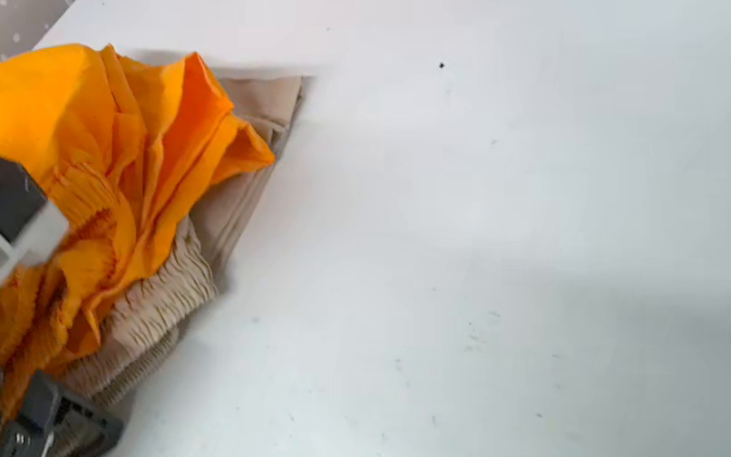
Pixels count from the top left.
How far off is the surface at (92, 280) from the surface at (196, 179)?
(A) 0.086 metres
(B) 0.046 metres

(A)

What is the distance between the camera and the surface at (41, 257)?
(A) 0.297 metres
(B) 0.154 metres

(A)

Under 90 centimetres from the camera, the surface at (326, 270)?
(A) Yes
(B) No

(A)

